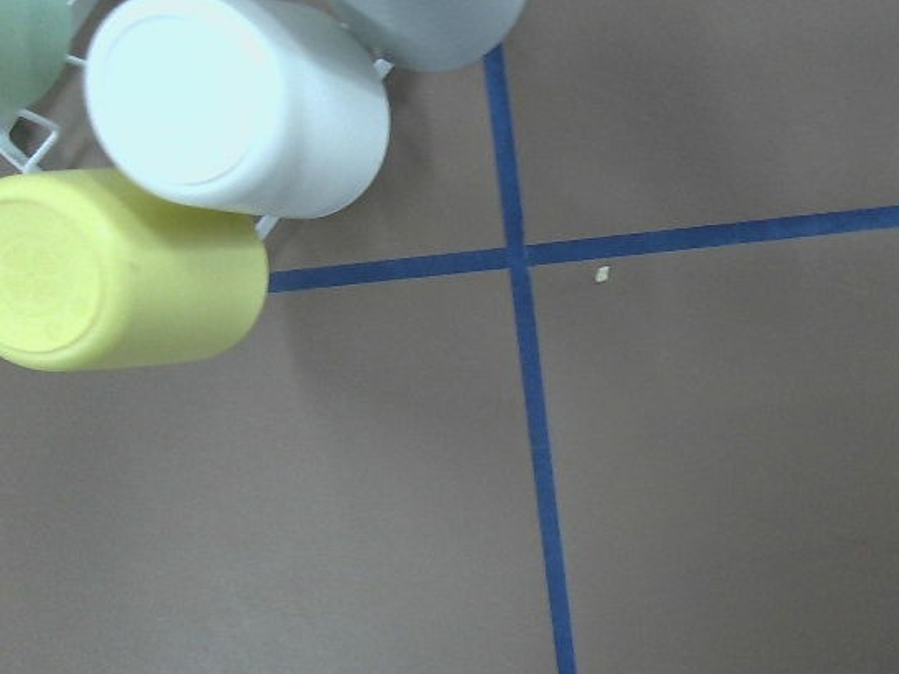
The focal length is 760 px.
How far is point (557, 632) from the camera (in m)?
0.390
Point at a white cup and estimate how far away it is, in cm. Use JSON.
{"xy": [235, 104], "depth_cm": 20.6}
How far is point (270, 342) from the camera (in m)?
0.376
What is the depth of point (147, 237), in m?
0.227
